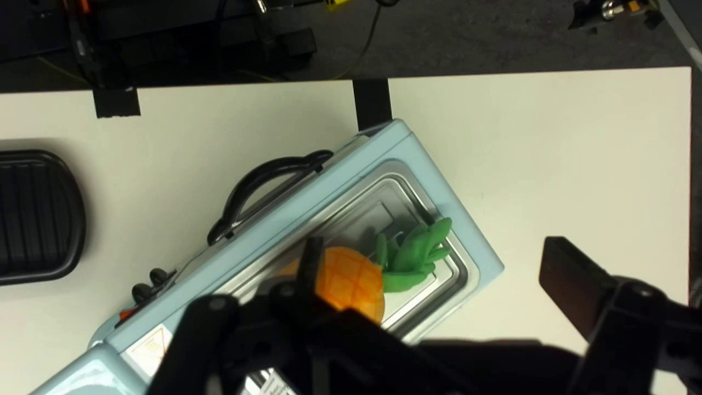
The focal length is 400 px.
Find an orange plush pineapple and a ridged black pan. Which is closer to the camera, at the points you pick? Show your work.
Orange plush pineapple: pixel (354, 279), depth ≈ 29.4 cm
Ridged black pan: pixel (41, 219), depth ≈ 47.6 cm
Compare the depths: 29.4 < 47.6
Closer to the camera: orange plush pineapple
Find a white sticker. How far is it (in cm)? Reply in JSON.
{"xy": [148, 349], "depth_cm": 33.1}
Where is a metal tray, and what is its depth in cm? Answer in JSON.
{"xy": [368, 210], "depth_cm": 35.7}
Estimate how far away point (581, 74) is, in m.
0.60
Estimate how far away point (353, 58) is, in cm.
136.8
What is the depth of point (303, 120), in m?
0.54
